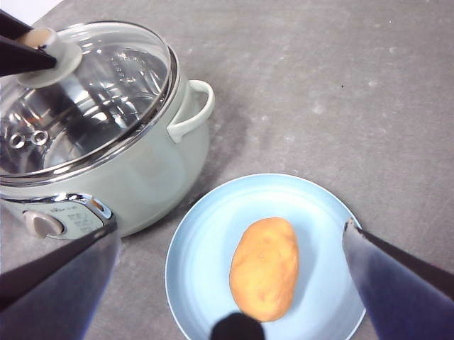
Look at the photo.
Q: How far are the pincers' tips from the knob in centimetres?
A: about 25.7 centimetres
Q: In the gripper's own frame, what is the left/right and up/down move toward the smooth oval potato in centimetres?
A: right: 2.9 centimetres / down: 10.2 centimetres
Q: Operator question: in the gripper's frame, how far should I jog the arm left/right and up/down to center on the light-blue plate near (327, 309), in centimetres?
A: right: 8.8 centimetres / down: 15.6 centimetres
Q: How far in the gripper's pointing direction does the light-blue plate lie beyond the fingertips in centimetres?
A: about 11.4 centimetres
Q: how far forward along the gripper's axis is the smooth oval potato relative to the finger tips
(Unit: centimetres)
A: about 11.3 centimetres
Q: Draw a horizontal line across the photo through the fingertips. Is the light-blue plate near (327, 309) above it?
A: no
